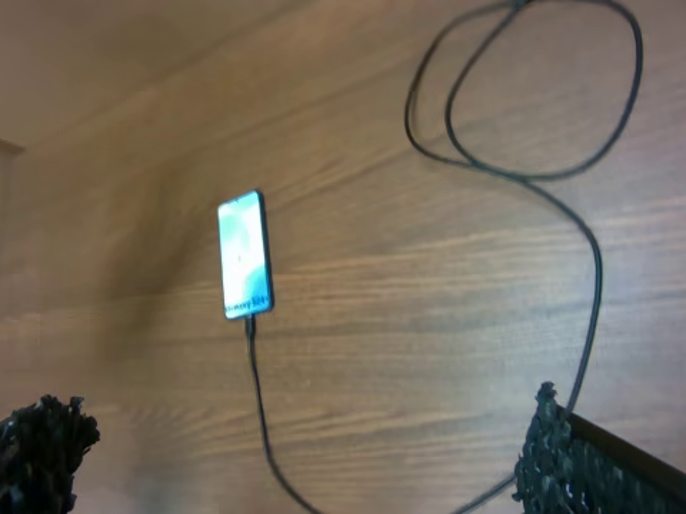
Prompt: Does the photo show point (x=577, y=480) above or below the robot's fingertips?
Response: below

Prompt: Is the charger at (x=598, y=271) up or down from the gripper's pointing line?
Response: down

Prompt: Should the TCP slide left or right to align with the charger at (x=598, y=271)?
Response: right

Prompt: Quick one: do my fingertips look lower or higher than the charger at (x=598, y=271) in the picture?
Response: lower

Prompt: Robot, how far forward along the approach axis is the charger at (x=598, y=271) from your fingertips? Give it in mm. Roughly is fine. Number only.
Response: 275

